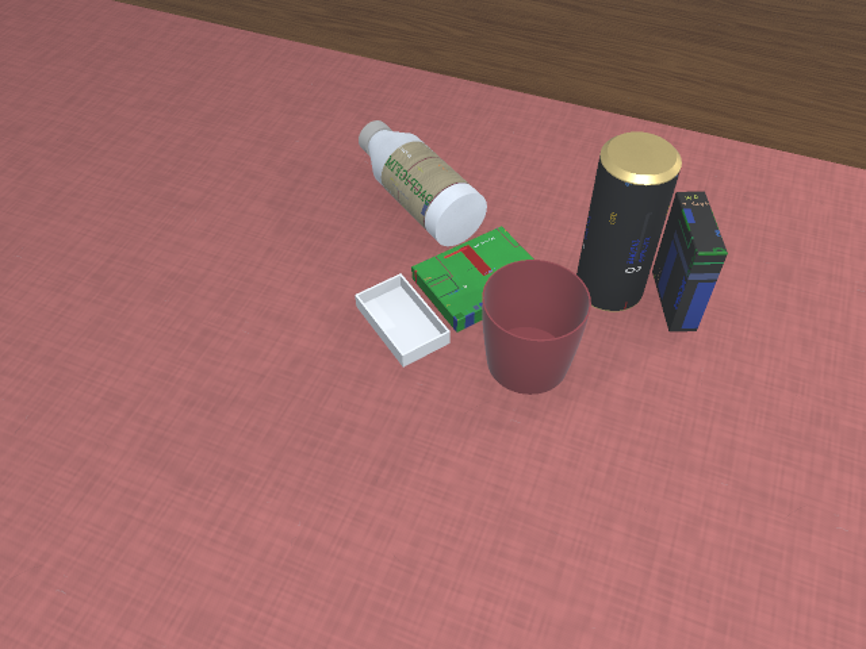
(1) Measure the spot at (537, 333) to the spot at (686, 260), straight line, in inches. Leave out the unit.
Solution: 4.6
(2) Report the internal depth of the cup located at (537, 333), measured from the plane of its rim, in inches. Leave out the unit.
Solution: 2.6
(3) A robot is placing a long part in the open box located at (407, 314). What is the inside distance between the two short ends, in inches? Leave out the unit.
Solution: 2.6
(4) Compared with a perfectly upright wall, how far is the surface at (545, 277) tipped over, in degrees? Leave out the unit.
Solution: 3
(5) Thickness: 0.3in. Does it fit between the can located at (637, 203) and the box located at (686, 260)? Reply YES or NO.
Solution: YES
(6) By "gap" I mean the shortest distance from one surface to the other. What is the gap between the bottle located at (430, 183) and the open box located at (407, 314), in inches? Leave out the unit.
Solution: 1.7
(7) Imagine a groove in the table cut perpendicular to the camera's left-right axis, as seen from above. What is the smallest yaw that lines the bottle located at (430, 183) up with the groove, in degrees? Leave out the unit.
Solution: 34
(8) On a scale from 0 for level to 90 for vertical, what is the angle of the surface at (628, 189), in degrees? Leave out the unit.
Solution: 90
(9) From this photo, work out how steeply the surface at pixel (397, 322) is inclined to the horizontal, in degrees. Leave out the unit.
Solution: 0
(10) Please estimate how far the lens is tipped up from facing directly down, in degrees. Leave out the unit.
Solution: 39
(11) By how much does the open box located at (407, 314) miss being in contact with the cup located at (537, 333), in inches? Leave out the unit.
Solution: 1.1
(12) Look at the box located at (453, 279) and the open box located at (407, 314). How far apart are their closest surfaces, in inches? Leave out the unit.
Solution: 0.4
